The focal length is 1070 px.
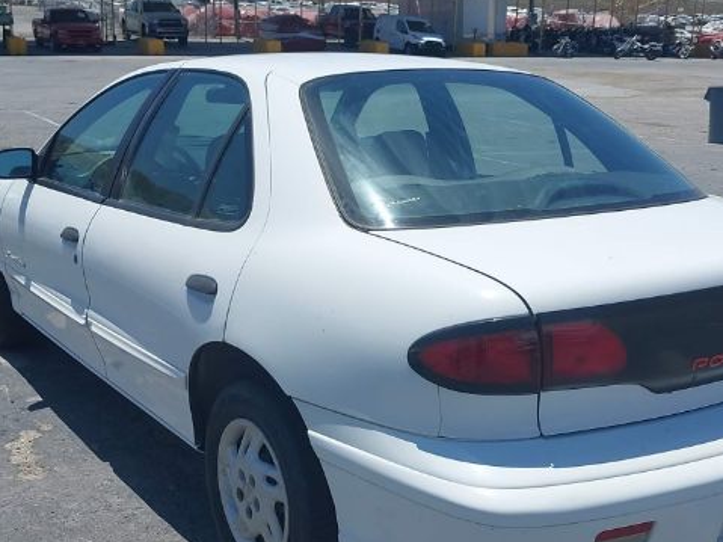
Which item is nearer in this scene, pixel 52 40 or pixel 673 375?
pixel 673 375

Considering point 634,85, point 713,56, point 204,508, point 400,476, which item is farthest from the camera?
point 713,56

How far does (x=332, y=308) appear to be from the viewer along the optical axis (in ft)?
9.58

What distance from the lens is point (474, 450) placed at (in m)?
2.67

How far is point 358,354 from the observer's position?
2809mm

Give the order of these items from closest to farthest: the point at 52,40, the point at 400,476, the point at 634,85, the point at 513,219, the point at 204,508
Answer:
the point at 400,476 → the point at 513,219 → the point at 204,508 → the point at 634,85 → the point at 52,40

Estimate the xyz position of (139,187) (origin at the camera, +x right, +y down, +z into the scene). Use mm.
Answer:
(-856, -319, 4153)

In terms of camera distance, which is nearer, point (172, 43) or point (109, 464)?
point (109, 464)

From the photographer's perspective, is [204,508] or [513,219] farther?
[204,508]

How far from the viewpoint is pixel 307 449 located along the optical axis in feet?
10.0

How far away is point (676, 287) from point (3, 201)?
11.8ft

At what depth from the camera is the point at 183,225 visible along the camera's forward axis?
3737 mm

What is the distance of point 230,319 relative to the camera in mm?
3279

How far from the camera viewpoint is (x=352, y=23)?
4415 cm

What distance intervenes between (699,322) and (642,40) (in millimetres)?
46549

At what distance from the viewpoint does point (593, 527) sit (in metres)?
2.62

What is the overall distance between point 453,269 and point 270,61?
162 cm

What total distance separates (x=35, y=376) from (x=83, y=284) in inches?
56.5

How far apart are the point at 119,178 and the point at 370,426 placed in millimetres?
1949

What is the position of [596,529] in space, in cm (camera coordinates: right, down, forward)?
(59, 64, 262)

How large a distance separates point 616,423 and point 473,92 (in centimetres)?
172

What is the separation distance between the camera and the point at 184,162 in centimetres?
400

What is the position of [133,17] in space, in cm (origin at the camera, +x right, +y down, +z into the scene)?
(-924, -1026, 4399)
